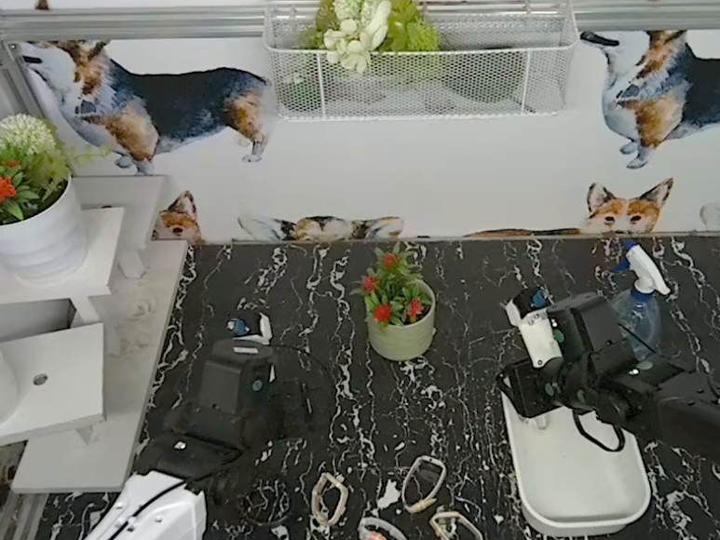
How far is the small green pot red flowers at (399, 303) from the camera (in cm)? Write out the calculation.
Opposite edges: (364, 303), (434, 303)
Physical size ≈ 10.3 cm
Size in pixels = 434 - 364 = 70 px
Focal length ≈ 700 px
Distance = focal length × physical size / size in pixels = 700 × 10.3 / 70 = 103.0 cm
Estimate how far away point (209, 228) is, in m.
1.26
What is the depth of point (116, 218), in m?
0.96
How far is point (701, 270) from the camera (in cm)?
120.3
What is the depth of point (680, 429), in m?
0.62
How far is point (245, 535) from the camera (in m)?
0.91
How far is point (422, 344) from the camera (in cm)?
106.2
